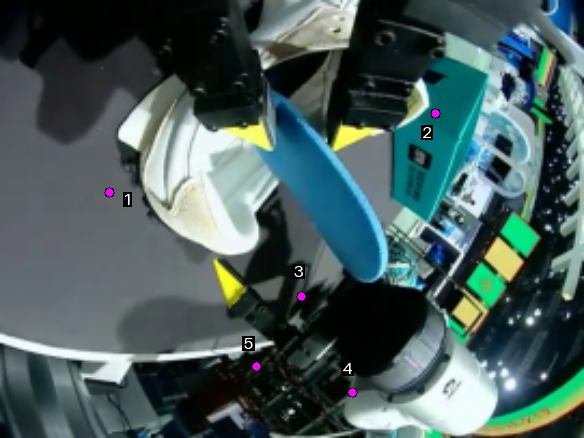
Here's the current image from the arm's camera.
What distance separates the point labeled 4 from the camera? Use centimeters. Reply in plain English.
Roughly 24.1cm.
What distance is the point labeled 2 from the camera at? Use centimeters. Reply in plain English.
Close to 32.0cm.
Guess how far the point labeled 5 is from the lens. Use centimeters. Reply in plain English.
249.5cm from the camera.
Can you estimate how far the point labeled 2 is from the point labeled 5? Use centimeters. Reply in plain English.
That's roughly 311.2cm.
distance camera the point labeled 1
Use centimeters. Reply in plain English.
Close to 13.9cm.
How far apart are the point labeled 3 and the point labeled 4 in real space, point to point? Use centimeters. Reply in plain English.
Around 37.1cm, point to point.
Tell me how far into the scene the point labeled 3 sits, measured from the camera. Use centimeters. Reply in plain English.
I'd say 60.7cm.
